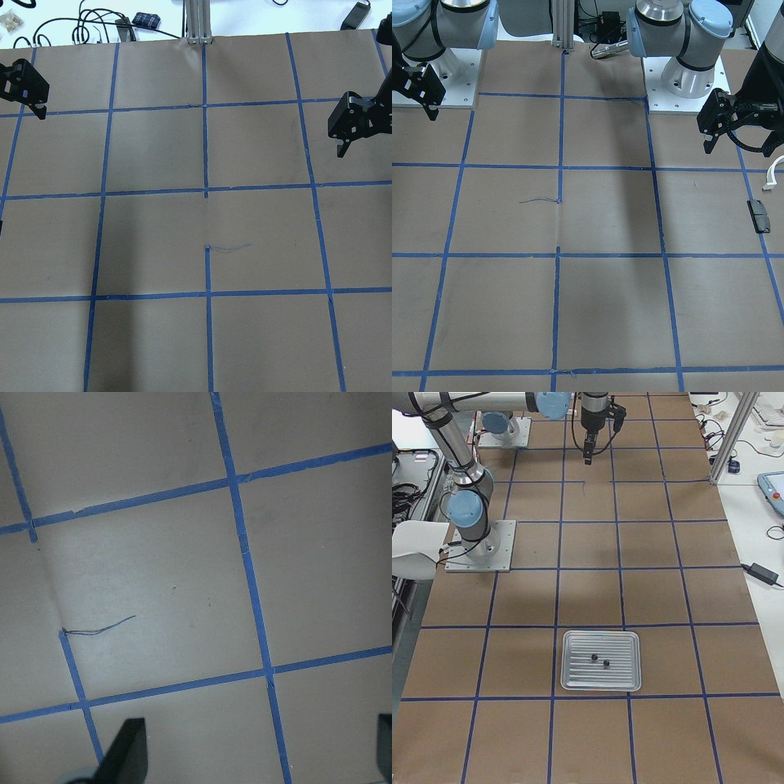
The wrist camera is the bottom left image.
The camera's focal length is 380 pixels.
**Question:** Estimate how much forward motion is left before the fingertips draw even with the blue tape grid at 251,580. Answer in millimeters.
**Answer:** 308

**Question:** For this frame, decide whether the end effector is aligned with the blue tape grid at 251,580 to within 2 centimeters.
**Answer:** nope

